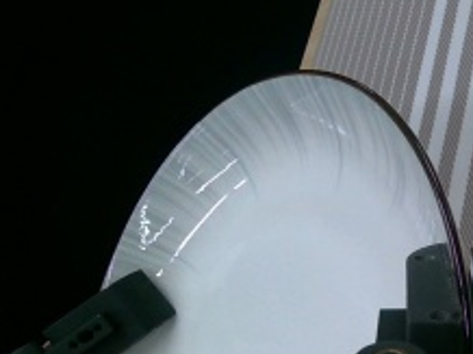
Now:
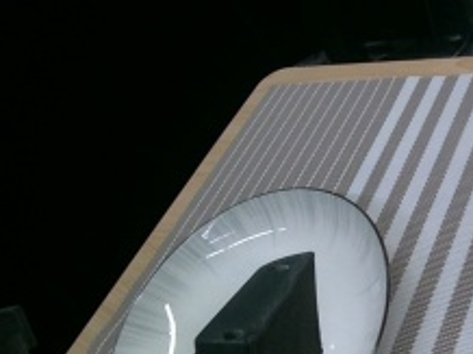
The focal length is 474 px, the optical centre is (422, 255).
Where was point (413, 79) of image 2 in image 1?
out of view
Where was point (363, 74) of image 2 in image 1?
out of view
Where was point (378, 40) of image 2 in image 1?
out of view
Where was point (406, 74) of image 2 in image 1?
out of view
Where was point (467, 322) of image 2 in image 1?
out of view
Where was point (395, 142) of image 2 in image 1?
out of view
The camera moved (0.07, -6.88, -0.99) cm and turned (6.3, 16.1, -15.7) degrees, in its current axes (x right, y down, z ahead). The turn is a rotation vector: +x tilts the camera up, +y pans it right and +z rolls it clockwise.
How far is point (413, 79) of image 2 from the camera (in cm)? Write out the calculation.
Match in image 1: out of view, so can't triangulate
Depth ≈ 37.0 cm
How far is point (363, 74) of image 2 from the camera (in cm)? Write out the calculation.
Match in image 1: out of view, so can't triangulate
Depth ≈ 39.8 cm
